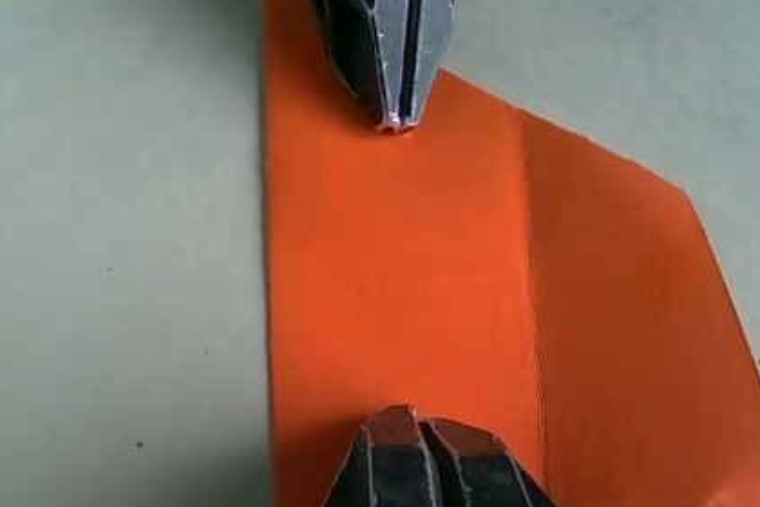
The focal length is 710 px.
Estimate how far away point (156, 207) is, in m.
0.121
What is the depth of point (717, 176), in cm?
13.5
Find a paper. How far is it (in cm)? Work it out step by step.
Position in the image: (480, 268)
Opposite edges: (269, 321), (732, 311)
Size in pixels = √((732 - 269)² + (321 - 311)²) = 463 px
Physical size ≈ 7.7 cm
Depth = focal length · physical size / size in pixels = 710 · 7.7 / 463 = 11.8 cm
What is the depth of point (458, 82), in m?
0.144
